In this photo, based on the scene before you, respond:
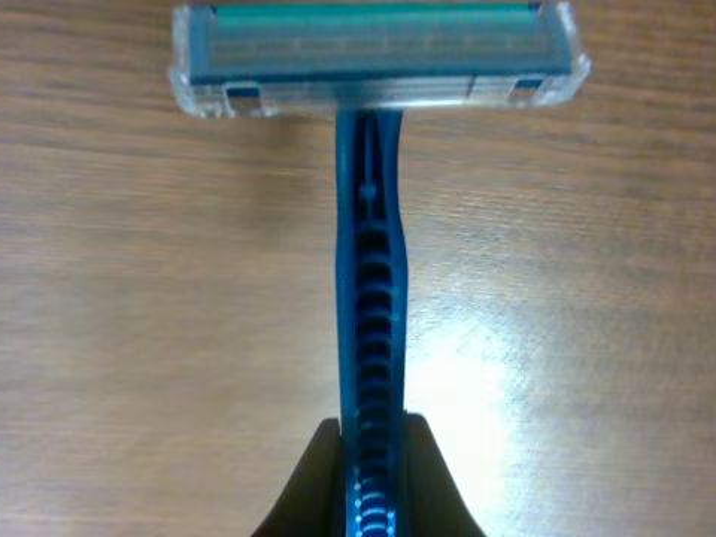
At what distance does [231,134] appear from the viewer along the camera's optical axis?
13.5 centimetres

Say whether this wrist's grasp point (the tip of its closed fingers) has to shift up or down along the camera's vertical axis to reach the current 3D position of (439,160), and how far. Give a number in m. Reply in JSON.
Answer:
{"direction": "up", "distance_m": 0.066}

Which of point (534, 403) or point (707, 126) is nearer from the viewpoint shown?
point (707, 126)

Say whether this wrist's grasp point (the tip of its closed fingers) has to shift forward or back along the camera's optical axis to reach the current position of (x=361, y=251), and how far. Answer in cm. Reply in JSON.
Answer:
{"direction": "back", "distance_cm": 2.1}

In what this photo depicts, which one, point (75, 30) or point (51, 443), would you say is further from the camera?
point (51, 443)

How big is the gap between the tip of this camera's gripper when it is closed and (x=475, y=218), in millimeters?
82

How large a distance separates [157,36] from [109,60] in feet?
0.047

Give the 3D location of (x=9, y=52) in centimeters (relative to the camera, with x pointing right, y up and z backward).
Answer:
(-9.0, 5.6, -12.3)

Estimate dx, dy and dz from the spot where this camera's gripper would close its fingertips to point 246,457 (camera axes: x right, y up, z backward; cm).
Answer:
(-4.2, -3.8, -9.0)

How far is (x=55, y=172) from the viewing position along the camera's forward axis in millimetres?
136

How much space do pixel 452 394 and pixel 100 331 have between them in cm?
12.3

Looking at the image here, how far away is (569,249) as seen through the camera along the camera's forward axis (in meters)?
0.156

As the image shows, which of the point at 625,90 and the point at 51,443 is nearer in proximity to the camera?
the point at 625,90

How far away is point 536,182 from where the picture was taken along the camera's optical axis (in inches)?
5.74

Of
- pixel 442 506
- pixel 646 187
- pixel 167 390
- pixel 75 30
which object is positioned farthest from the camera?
pixel 167 390

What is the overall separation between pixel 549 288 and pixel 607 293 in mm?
21

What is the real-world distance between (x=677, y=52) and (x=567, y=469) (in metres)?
0.155

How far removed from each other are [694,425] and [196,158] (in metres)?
0.210

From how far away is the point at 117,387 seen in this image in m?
0.168

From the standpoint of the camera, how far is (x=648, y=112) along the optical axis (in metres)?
0.139

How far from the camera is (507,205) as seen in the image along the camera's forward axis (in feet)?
0.486

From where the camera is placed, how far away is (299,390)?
173 millimetres

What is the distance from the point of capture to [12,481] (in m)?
0.184

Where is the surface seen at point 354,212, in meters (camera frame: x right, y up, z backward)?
(-0.001, 0.008, -0.072)

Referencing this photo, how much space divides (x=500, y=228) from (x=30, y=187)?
0.140 metres

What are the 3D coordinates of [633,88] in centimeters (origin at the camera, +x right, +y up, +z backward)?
(7.8, 5.1, -13.6)

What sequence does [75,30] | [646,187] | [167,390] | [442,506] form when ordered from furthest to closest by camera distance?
[167,390]
[646,187]
[75,30]
[442,506]
